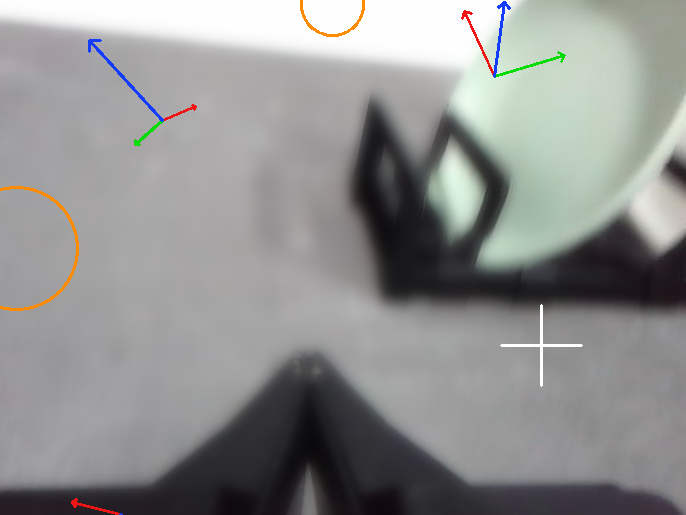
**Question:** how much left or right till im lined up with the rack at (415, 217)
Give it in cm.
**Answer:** right 5.9 cm

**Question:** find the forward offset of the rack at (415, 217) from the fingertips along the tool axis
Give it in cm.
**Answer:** 19.3 cm

